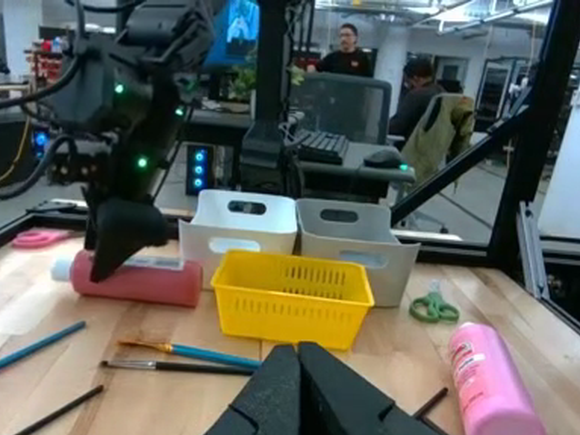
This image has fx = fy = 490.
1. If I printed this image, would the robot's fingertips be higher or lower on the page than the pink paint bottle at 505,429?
higher
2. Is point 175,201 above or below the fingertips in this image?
above
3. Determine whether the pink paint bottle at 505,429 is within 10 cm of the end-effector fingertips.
no
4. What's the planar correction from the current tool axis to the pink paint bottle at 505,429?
right 16.0 cm / down 15.1 cm
